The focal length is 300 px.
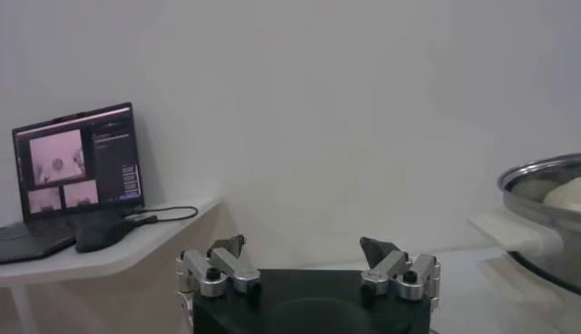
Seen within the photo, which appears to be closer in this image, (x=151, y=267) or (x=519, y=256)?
(x=519, y=256)

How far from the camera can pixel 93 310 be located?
2.786 ft

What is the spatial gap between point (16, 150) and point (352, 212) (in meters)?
0.871

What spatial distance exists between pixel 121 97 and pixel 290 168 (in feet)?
1.502

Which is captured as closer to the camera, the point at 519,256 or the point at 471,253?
the point at 519,256

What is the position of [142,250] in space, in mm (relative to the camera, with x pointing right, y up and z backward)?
(-219, -119, -433)

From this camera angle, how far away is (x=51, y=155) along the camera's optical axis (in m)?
0.747

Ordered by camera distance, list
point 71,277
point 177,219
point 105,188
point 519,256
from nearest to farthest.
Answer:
point 519,256 → point 71,277 → point 177,219 → point 105,188

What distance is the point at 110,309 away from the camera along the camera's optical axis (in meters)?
0.836

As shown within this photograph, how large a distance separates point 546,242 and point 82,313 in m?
1.086

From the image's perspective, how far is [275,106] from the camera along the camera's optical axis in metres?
0.669

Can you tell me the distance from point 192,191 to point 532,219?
0.652 metres

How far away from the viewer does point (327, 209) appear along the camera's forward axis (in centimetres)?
67.8

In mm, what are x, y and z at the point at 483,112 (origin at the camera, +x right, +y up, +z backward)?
(384, 111, -595)

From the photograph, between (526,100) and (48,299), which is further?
(48,299)

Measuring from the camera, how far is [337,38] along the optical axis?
0.626m

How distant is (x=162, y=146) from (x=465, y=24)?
713 millimetres

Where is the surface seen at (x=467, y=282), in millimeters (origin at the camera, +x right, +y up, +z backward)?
(307, -199, -516)

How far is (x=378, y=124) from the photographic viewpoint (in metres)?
0.635

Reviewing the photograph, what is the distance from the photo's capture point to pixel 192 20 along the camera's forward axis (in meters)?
0.675

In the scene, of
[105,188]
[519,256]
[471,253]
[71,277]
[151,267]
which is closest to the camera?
[519,256]

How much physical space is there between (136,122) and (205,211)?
1.012ft

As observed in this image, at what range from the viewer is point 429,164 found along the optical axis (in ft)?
2.055
